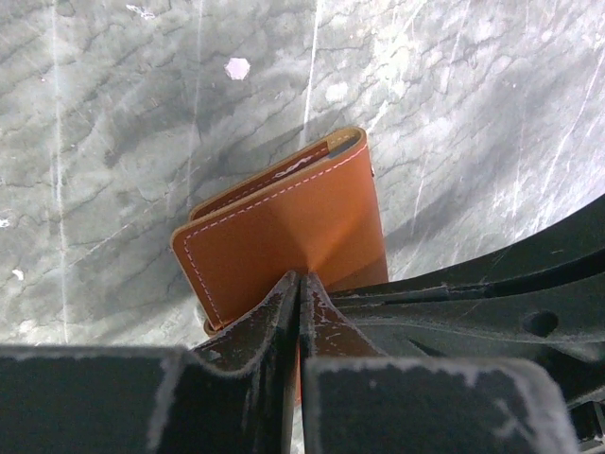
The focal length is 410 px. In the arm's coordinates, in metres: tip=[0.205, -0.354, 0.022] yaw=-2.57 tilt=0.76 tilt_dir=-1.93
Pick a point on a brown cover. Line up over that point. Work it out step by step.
Brown cover: at (293, 219)
Spot straight below the gripper: (274, 257)
Offset right in the image ≈ -0.001 m
Offset up in the image ≈ 0.024 m
Image right, in the arm's axes = (cos(yaw), sin(yaw)) = (cos(-2.57), sin(-2.57)) = (-0.841, -0.541)
Image up, in the arm's axes = (-sin(yaw), cos(yaw)) = (0.541, -0.841)
Move = offset right × image right + offset up × image up = -0.001 × (-0.841, -0.541) + 0.024 × (0.541, -0.841) = (0.014, -0.020) m
Target = tip + move = (0.205, -0.354) + (0.014, -0.020) = (0.219, -0.374) m
Distance to move = √(0.014² + (-0.020)²) = 0.024 m
Lined up to begin with (within 0.02 m)? 0.024 ≥ 0.02, so no
